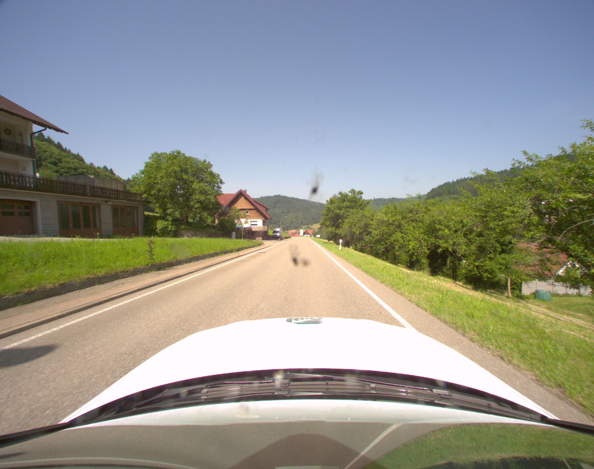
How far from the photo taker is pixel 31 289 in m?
5.10

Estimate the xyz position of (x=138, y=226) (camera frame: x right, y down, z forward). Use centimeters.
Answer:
(-2050, -85, 2800)

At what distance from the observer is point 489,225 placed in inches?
247

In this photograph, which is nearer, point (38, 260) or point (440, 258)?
point (38, 260)

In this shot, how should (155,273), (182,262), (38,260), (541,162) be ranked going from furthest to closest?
(182,262) > (155,273) > (541,162) > (38,260)

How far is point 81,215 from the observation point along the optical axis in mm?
20804

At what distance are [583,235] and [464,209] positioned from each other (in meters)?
3.46

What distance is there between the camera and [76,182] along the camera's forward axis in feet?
76.9

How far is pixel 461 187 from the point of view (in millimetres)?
7525

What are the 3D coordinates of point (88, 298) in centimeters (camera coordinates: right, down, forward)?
(-506, 152, 530)

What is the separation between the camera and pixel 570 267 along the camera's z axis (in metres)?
5.52

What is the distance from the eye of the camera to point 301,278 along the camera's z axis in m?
7.62

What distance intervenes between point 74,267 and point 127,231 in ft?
78.9

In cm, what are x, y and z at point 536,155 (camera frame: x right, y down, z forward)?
(732, -239, 690)

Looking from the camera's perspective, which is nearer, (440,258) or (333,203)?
(440,258)

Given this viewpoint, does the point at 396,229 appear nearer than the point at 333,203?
Yes

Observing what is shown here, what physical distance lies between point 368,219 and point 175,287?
20.4 m

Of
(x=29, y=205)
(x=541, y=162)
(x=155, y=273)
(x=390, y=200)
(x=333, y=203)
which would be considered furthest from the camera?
(x=333, y=203)

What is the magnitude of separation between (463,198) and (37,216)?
28.1m

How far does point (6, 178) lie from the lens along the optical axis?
1721 cm

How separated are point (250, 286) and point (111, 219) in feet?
85.3

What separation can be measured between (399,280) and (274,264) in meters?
6.32

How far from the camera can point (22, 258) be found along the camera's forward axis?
5.83 meters
